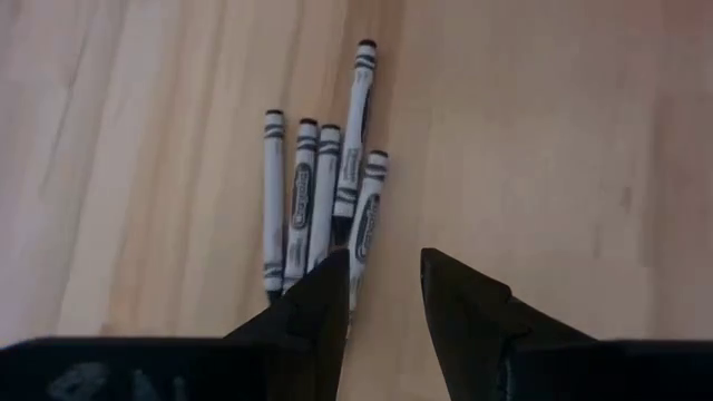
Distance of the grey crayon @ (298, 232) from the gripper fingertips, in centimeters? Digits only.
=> 5.6
